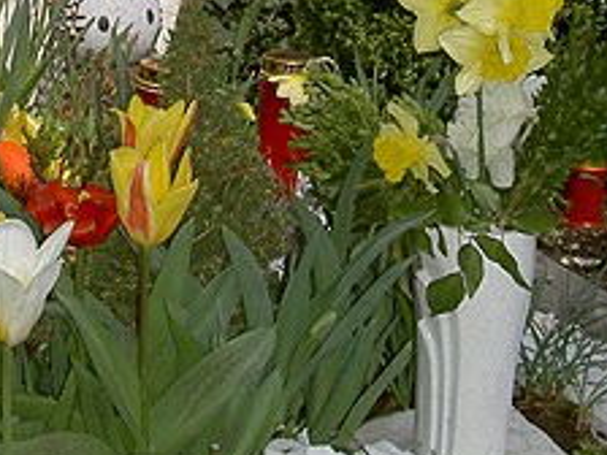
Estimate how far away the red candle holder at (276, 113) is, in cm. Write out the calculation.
Edges: (291, 53), (282, 187)
Real size ~ 26.1 cm
Apparent size = sqrt((291 - 282)**2 + (187 - 53)**2) = 134 px
Focal length ~ 1750 px
Depth = focal length * real size / apparent size = 1750 * 26.1 / 134 = 340.9 cm
